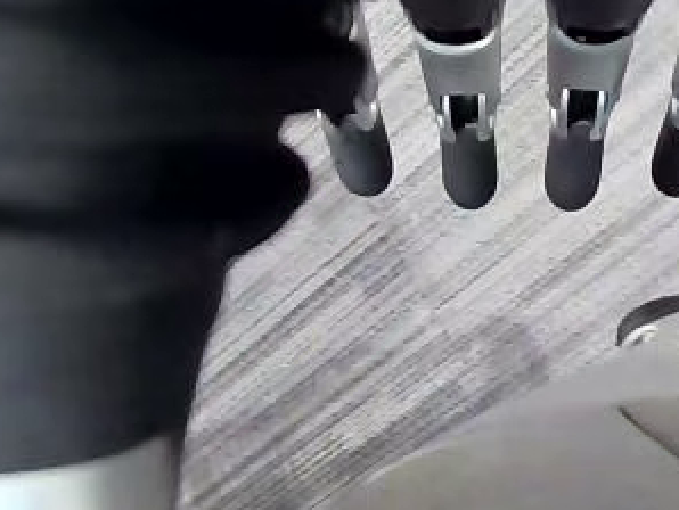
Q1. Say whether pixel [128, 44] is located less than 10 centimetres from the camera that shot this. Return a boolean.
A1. True

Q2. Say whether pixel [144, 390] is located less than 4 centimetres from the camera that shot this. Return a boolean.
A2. False

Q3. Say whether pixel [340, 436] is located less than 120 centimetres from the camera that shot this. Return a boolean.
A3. True

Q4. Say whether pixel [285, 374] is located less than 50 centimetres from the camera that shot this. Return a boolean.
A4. False

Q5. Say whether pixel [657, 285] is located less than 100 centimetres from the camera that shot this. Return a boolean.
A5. True

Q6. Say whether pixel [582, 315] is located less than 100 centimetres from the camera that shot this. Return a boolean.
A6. True

